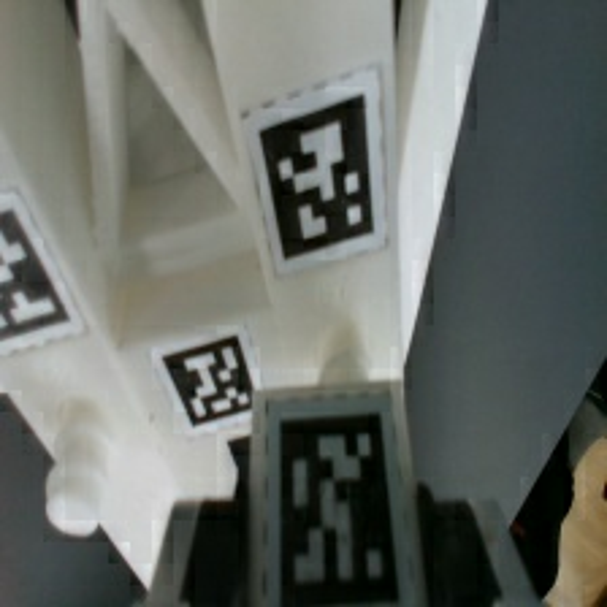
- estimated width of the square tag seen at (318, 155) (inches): 1
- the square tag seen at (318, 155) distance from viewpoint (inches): 3
